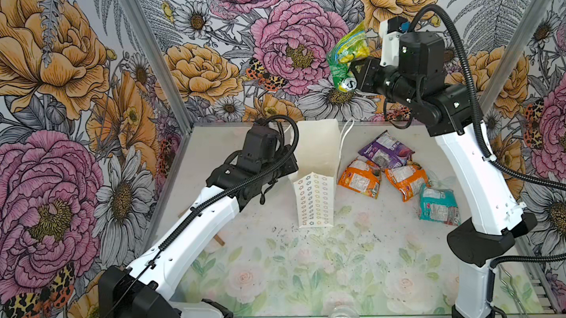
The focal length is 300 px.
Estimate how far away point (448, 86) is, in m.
0.510
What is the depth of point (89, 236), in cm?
74.3
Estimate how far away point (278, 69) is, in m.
1.075
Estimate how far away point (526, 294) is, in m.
0.825
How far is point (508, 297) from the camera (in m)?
0.821
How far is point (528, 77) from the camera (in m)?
0.965
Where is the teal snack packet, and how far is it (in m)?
(433, 205), 0.950 m
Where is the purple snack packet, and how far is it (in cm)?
(386, 151), 105.4 cm
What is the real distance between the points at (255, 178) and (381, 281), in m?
0.512
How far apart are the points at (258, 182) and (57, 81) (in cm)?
50.5
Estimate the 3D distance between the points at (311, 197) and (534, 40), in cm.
84.4
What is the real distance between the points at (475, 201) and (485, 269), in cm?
16.4
